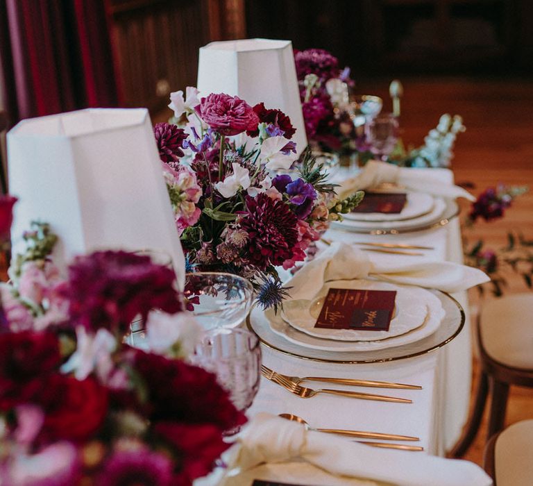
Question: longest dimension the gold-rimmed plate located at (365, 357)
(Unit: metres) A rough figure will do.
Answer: 0.3 m

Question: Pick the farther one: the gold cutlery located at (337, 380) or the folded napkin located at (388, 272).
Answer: the folded napkin

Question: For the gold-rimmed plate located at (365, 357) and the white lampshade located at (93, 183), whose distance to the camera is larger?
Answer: the gold-rimmed plate

